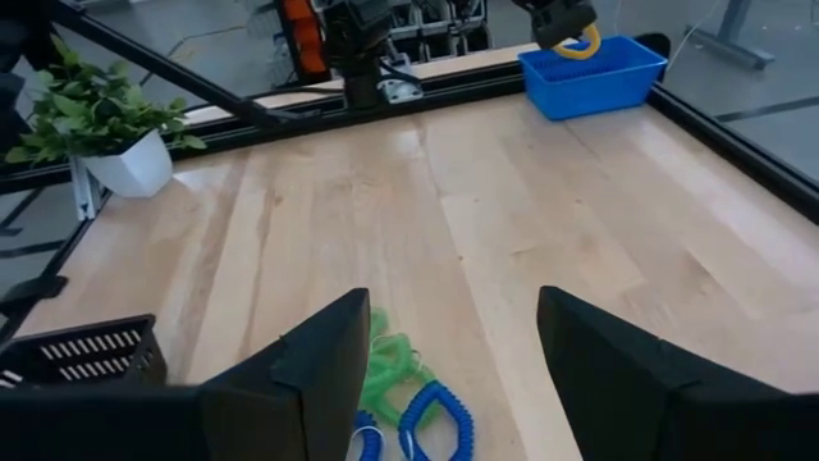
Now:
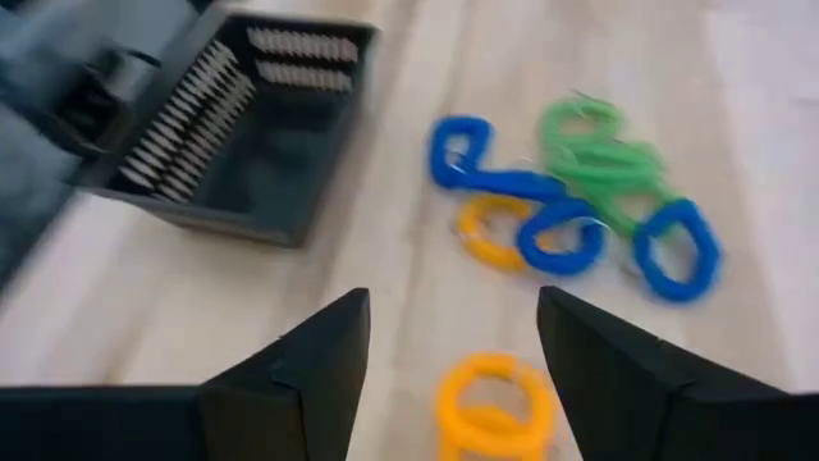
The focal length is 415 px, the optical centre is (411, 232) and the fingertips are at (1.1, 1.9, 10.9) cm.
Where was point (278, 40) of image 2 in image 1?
[75, 347]
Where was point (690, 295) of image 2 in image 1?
out of view
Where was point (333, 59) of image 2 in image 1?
[127, 343]
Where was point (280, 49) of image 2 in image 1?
[78, 352]
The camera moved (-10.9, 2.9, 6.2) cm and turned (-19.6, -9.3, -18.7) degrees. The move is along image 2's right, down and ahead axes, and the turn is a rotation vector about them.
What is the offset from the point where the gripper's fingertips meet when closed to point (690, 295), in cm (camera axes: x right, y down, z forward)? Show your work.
Match in image 1: out of view, so can't triangulate
Depth ≈ 21.4 cm
Right of the camera ≈ 14.6 cm
Down from the camera ≈ 3.3 cm
Offset = (right, down, depth) - fingertips = (14.6, 3.3, 21.4) - (1.1, 1.9, 10.9) = (13.5, 1.4, 10.5) cm
Between the fingers? no
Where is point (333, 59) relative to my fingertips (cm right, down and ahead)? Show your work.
Match in image 1: (127, 343)
Lens distortion: small
Corrected for the turn = (127, 343) rotated by (19.6, 9.3, 18.7) degrees = (219, 119)
Shift in x = 219 - 333 = -114 px
Pixels from centre = 219 - 411 = -192 px
Depth = (focal length * move right - pixels from centre * move ahead) / shift = (415 * (-10.9) - (-192) * 6.2) / (-114) = (-4523.5 - (-1190.4)) / (-114) = -3333.1 / (-114) = 29.2 cm
Right of the camera = (x - centre x) * depth / focal length = (333 - 411) * 29.2 / 415 = -5.5 cm
Down from the camera = (y - centre y) * depth / focal length = (59 - 232) * 29.2 / 415 = -12.2 cm
Offset = (right, down, depth) - fingertips = (-5.5, -12.2, 29.2) - (1.1, 1.9, 10.9) = (-6.6, -14.1, 18.3) cm
Between the fingers? no
